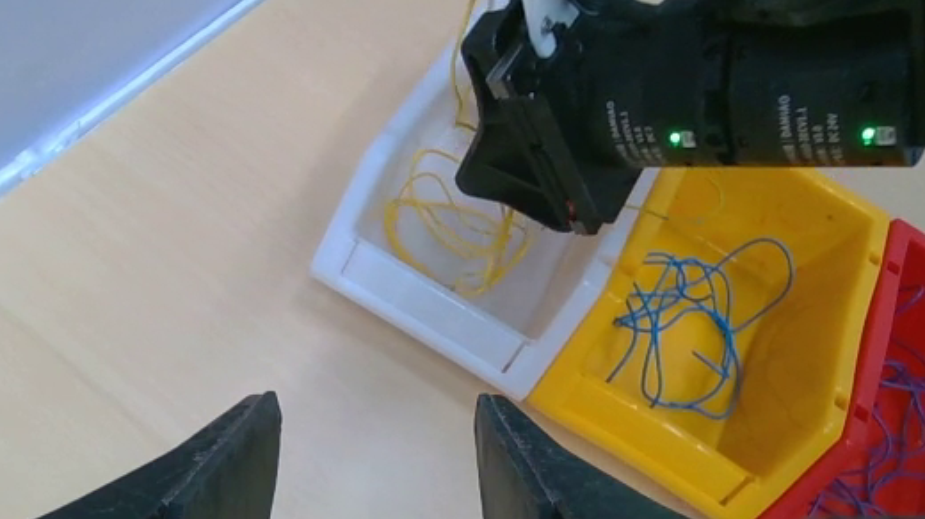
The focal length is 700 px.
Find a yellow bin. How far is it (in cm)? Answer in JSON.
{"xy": [728, 466], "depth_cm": 31.8}
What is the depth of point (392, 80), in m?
0.42
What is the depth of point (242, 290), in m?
0.35
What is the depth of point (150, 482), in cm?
9.4
